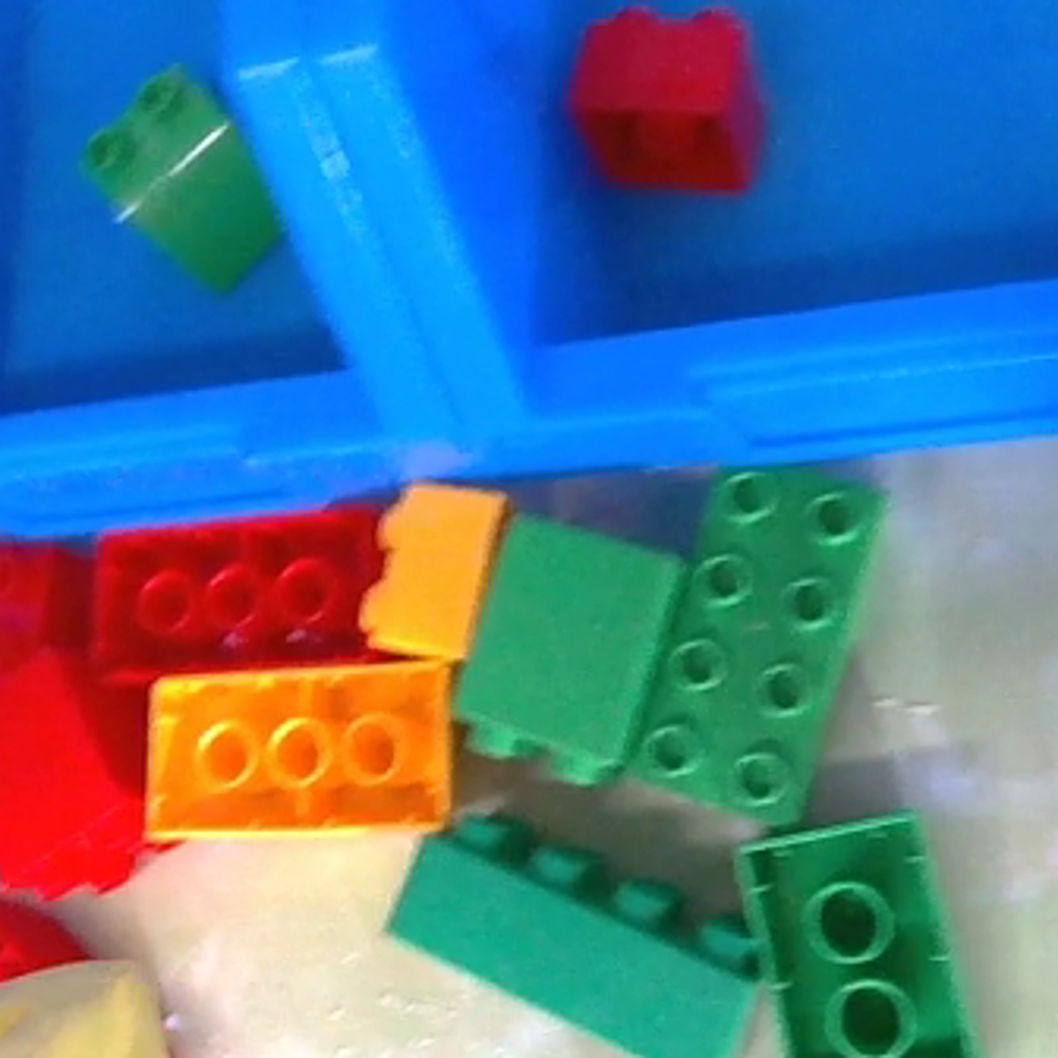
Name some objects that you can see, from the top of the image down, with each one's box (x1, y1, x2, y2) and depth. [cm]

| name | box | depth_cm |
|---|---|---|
| red toy brick | [567, 6, 762, 192] | 23.3 |
| green toy brick | [82, 66, 280, 293] | 26.5 |
| green toy brick | [630, 469, 882, 825] | 22.0 |
| orange toy brick | [362, 482, 510, 661] | 23.0 |
| red toy brick | [91, 507, 384, 683] | 25.0 |
| green toy brick | [453, 513, 683, 784] | 21.8 |
| orange toy brick | [148, 661, 450, 838] | 23.7 |

